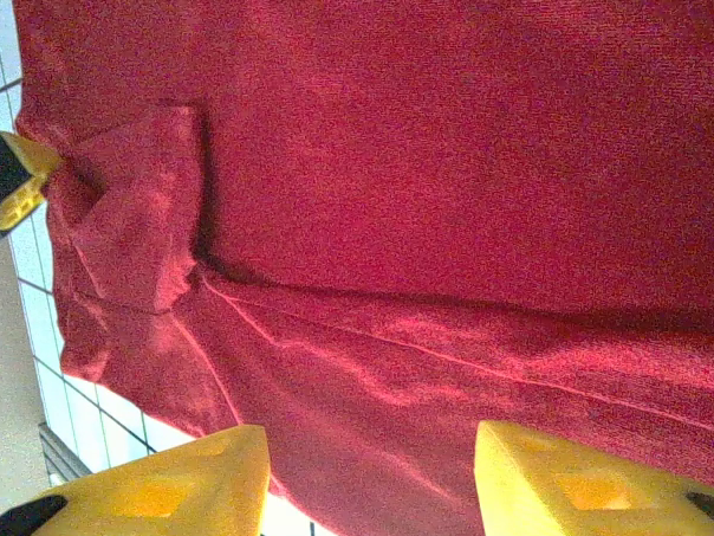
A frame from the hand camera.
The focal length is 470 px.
Does pixel (575, 379) or the spot at (433, 341) sit farther from the camera?

The spot at (433, 341)

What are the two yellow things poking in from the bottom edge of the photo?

The gripper's fingers

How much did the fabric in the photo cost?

Can't tell from a photo

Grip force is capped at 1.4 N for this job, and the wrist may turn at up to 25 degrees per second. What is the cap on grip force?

The grip force is capped at 1.4 N.

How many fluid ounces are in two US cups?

16 fluid ounces

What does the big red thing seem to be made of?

It seems to be made of soft woven or knitted fabric.

For my depth test, please say which of pixel (585, 230) and pixel (539, 473) is the farther object.

Pixel (585, 230)

